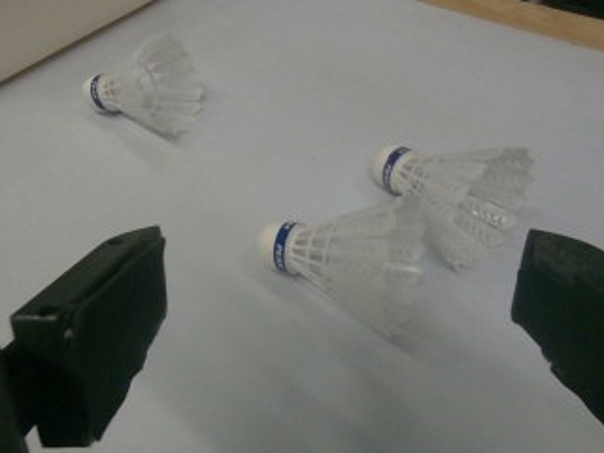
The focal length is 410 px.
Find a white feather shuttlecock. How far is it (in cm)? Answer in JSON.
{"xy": [469, 184], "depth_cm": 17.6}
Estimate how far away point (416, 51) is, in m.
0.336
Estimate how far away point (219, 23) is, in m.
0.376
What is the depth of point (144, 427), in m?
0.175
